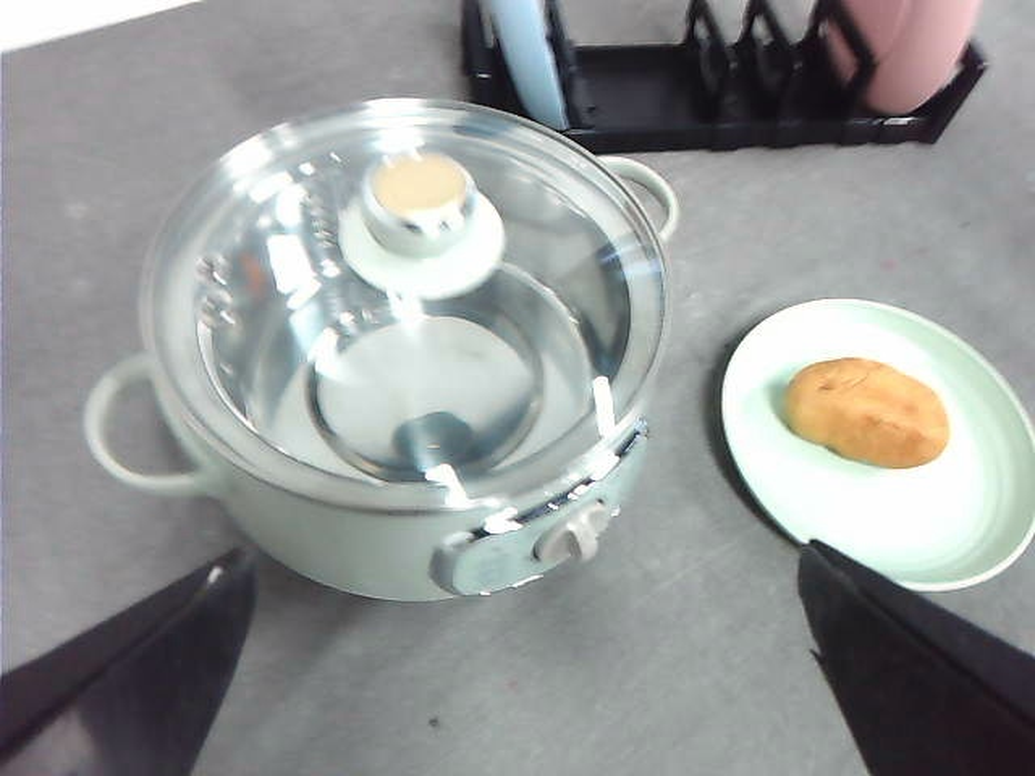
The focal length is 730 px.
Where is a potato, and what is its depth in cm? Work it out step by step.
Location: (861, 408)
Endpoints: (853, 457), (884, 364)
Size in pixels = √((884 - 853)² + (457 - 364)²) = 98 px
Actual size ≈ 6.1 cm
Distance from the camera = focal length × actual size / size in pixels = 730 × 6.1 / 98 = 45.4 cm
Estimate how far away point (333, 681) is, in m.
0.38
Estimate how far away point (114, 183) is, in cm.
54.8
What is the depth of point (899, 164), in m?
0.64
